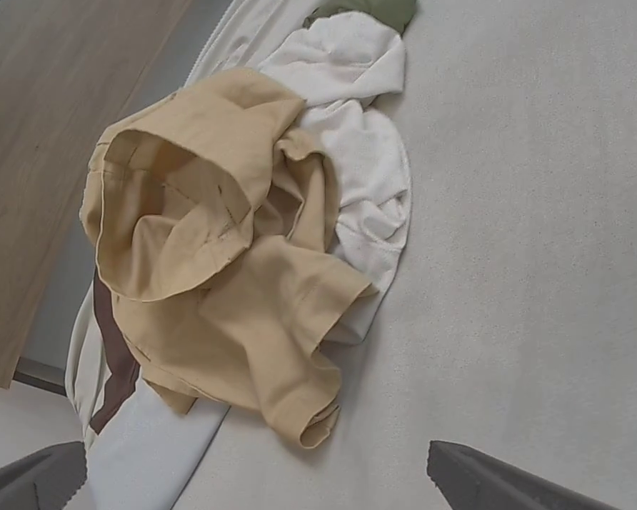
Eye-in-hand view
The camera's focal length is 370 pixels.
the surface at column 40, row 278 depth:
63.3 cm
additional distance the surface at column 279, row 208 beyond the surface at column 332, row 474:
5.7 cm
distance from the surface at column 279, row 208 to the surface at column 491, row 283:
13.8 cm
